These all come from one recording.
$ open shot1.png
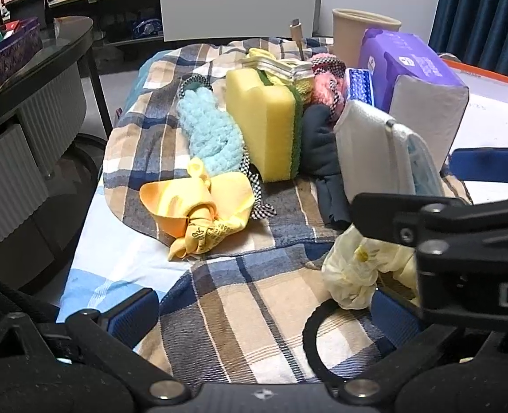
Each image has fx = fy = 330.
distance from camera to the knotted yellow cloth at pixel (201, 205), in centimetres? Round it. 21
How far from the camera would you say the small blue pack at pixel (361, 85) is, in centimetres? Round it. 27
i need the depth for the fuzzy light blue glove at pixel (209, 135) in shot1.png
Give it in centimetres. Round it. 26
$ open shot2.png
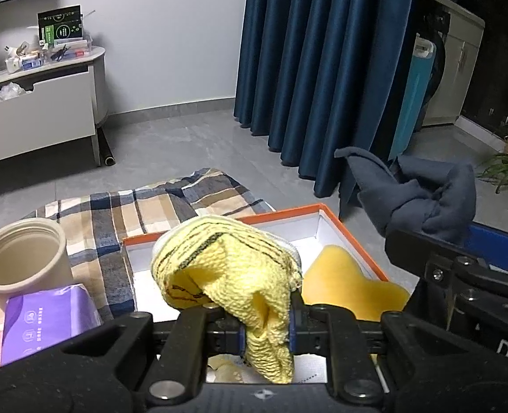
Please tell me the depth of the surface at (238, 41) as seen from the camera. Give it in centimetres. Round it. 162
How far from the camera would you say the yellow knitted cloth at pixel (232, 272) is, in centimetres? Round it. 11
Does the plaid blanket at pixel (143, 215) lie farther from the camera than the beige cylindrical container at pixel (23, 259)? yes
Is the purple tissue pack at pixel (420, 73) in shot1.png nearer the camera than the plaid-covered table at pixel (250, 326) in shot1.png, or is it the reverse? plaid-covered table
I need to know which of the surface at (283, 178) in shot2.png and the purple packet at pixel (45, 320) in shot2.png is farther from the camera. surface at (283, 178) in shot2.png
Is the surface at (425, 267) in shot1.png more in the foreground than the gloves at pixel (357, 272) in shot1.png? yes
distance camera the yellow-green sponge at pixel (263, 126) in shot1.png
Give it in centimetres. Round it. 24
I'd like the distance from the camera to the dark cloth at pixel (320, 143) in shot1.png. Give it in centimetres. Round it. 25
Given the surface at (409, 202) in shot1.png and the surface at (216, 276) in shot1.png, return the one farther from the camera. surface at (216, 276) in shot1.png
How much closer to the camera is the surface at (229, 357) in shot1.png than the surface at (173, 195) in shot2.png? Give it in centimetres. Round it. 28
